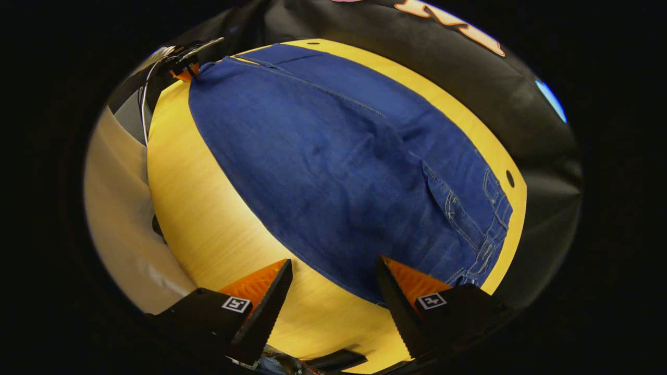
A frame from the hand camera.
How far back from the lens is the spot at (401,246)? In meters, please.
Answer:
0.185 meters
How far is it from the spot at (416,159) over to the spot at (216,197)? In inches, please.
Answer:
11.6 inches
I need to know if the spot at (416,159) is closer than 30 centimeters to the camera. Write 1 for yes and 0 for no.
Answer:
1
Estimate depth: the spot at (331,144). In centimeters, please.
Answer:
21.9 centimeters
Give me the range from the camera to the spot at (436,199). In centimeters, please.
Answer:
20.8 centimeters
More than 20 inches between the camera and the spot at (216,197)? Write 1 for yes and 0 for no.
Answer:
0
